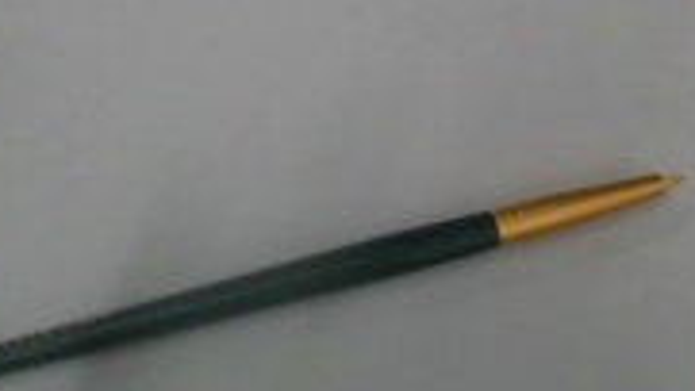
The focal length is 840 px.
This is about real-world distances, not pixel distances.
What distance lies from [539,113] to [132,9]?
83 mm

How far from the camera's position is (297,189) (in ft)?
0.524

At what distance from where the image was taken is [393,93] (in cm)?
16.7

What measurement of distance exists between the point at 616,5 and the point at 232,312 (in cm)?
10.2

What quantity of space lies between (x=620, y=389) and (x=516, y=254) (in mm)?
32

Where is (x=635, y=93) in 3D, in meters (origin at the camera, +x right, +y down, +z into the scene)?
(0.058, -0.020, 0.177)

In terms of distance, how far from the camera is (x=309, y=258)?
0.155m

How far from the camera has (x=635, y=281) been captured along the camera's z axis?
0.552ft

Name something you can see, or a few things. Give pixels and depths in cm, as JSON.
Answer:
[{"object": "pen", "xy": [316, 266], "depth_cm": 15.3}]

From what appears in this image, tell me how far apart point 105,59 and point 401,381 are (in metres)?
0.083

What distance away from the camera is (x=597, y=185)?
6.66 inches

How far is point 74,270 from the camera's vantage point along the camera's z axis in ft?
0.489

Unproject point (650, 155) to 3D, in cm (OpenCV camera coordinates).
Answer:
(6.0, -0.8, 17.5)

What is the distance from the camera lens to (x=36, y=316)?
14.6cm

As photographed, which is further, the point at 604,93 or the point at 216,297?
the point at 604,93

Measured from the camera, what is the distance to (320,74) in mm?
166
